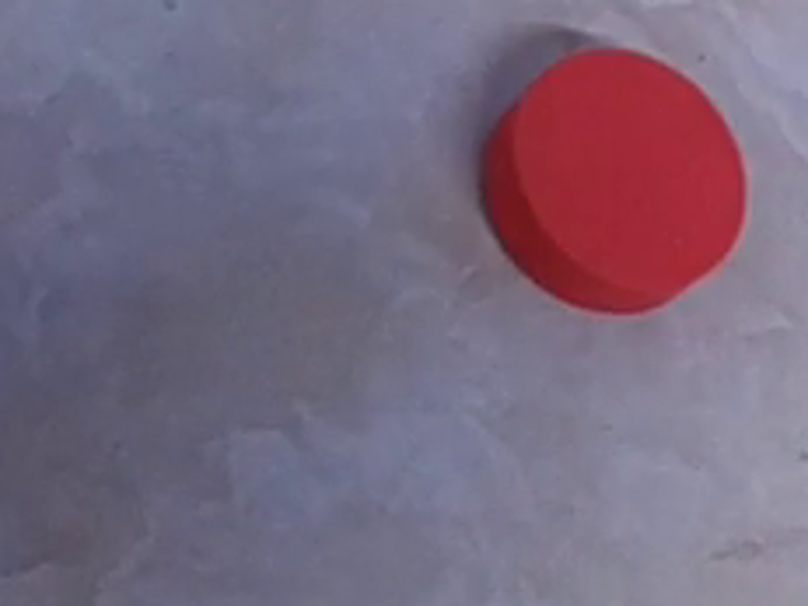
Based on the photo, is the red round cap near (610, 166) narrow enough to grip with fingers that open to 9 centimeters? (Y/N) Y.
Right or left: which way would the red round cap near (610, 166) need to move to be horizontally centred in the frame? Left.
